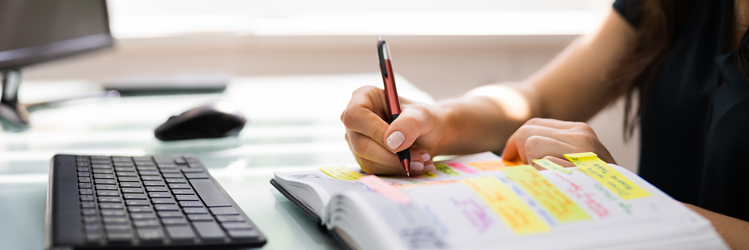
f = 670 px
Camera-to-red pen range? 66.2 centimeters
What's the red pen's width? 1.1 centimeters
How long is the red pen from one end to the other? 14.0 centimeters
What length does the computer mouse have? 11.7 centimeters
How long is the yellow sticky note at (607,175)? 6.7 centimeters
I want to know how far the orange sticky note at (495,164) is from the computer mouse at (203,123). 39.3 centimeters
